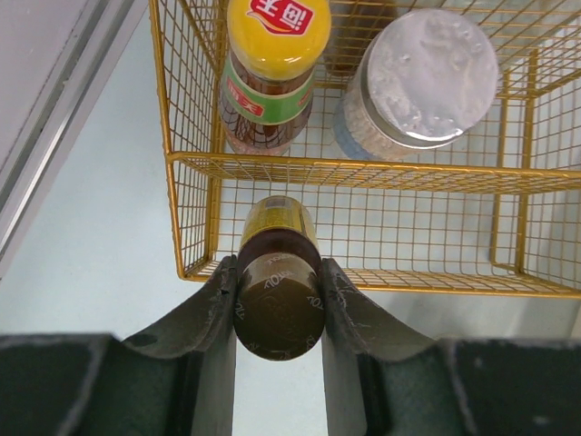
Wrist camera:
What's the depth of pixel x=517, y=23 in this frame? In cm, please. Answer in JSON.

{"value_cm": 21.4}

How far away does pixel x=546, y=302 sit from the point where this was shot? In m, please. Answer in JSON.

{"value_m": 0.356}

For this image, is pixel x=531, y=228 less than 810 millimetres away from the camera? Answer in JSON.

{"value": true}

